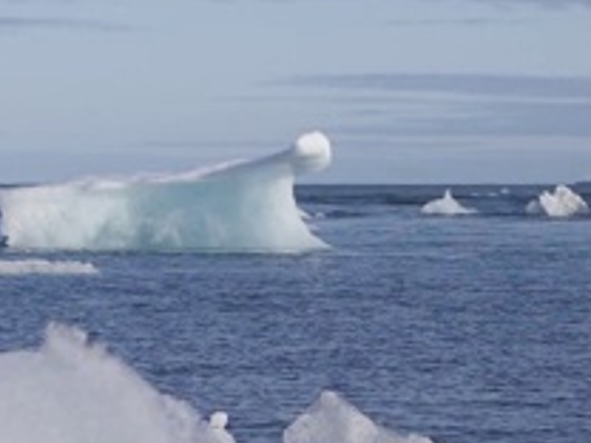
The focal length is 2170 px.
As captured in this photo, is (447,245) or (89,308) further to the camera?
(447,245)

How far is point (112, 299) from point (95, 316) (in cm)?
253

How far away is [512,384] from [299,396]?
6.24 ft

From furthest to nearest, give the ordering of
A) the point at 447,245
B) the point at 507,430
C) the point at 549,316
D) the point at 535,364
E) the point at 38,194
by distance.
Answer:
the point at 447,245
the point at 38,194
the point at 549,316
the point at 535,364
the point at 507,430

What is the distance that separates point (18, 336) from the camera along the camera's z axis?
23.9 metres

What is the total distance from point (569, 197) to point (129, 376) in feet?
199

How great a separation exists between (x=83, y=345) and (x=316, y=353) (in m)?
14.5

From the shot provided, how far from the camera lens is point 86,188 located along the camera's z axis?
127ft

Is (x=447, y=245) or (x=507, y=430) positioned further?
(x=447, y=245)

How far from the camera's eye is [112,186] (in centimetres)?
3776

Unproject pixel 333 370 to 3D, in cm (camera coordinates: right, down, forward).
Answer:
(35, 136, 1978)

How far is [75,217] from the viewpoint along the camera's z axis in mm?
40028

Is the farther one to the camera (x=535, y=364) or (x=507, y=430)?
(x=535, y=364)

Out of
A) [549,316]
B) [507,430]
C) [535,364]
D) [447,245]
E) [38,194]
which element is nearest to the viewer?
[507,430]

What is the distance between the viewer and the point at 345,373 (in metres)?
19.6

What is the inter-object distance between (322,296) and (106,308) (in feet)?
10.9

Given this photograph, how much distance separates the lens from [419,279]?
34.0 meters

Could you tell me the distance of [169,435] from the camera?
6591mm

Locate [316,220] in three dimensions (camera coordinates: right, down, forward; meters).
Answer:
(0.63, -0.04, 63.42)

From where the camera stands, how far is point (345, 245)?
46.9m

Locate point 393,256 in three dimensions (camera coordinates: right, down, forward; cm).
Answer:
(188, 68, 4158)

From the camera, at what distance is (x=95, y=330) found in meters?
24.3

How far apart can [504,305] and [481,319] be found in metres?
2.44
